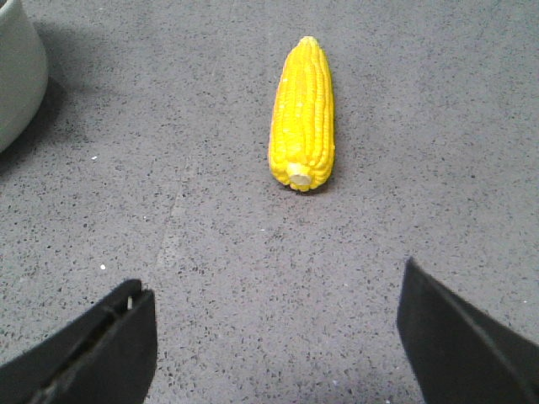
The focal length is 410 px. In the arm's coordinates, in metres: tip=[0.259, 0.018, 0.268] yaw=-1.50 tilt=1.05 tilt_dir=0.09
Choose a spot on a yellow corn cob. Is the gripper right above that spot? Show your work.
Yellow corn cob: at (301, 145)
Where the gripper would land: below the picture
Error right in the picture ≈ 0.018 m
Error up in the picture ≈ 0.170 m
Picture right, in the arm's axes = (cos(yaw), sin(yaw)) = (cos(-1.50), sin(-1.50)) = (0.071, -0.997)
Picture up, in the arm's axes = (-sin(yaw), cos(yaw)) = (0.997, 0.071)
Move = error right * picture right + error up * picture up = 0.018 * (0.071, -0.997) + 0.170 * (0.997, 0.071) = (0.171, -0.006) m
New position = tip + move = (0.259, 0.018) + (0.171, -0.006) = (0.430, 0.012) m
Distance to move = sqrt(0.171^2 + (-0.006)^2) = 0.171 m
Lined up (within 0.02 m)? 0.171 >= 0.02, so no
